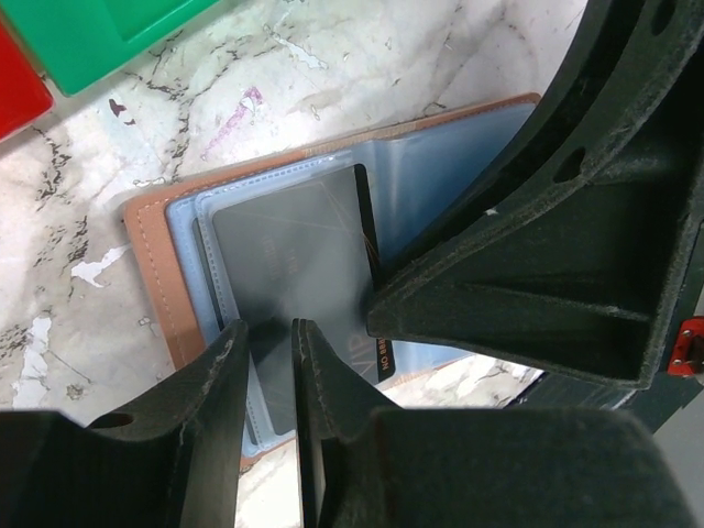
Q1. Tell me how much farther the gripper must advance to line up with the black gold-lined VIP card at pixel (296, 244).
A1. 2.2 cm.

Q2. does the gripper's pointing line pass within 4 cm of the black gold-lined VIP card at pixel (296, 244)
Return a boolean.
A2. True

